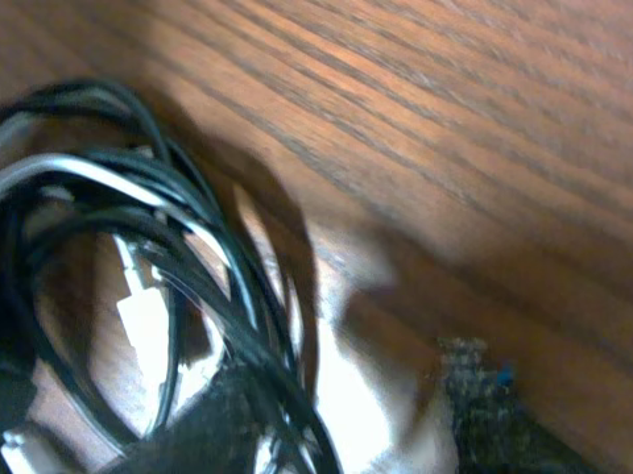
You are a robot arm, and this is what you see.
### Let me know the depth of the surface at (377, 433).
11.6 cm

### For the surface at (1, 80) and the surface at (219, 48), which is farther from the camera?
The surface at (1, 80)

### distance from camera to the surface at (325, 261)?
12.2 cm

### How distant is the surface at (219, 48) from the surface at (1, 80)?
9.4 cm

### What's the range from the camera to the surface at (70, 173)?
13.7 cm

